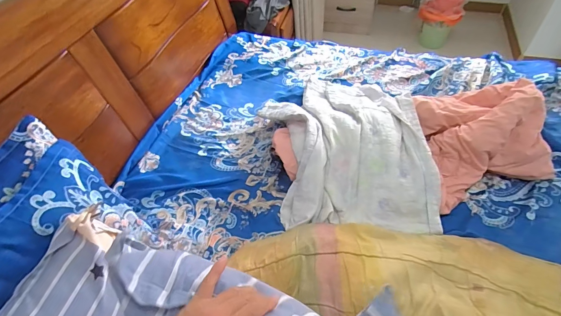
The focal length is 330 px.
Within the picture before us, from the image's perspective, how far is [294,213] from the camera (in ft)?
3.469

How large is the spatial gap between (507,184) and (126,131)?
1337mm

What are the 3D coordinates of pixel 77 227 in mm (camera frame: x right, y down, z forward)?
(-425, 144, 682)

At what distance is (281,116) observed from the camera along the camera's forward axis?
1242 millimetres

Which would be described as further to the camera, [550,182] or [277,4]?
[277,4]

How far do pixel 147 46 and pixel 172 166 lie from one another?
0.478 metres

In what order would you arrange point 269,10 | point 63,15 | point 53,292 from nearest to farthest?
point 53,292
point 63,15
point 269,10

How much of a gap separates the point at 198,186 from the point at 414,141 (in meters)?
0.766

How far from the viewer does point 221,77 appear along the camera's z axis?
5.286 ft

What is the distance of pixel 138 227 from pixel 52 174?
10.02 inches

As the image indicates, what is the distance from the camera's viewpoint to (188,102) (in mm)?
1485

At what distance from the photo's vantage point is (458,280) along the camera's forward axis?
855 millimetres

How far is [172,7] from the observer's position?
1.401m

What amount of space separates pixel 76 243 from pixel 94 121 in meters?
0.517

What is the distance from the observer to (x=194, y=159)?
1.282m

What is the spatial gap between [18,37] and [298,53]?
3.807 feet

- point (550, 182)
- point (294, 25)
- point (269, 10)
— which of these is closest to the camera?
point (550, 182)

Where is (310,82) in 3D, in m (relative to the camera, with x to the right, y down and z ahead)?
(0.138, -0.346, 1.509)

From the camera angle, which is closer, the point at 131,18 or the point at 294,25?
the point at 131,18

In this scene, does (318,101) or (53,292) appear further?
(318,101)

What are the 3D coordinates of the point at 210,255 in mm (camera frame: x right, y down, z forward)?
(-215, 300, 1004)

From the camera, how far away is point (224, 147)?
51.74 inches

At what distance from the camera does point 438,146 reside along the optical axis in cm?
112.2
